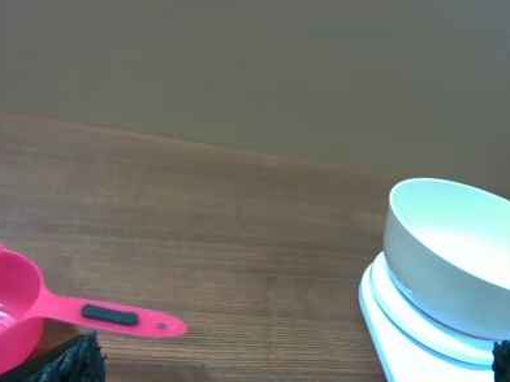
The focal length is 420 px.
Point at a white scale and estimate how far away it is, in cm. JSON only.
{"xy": [436, 360], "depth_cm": 31.3}
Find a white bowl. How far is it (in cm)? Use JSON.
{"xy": [459, 273], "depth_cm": 28.0}
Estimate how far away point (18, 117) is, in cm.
53.3
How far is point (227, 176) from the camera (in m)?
0.532
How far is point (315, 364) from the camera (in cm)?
31.4
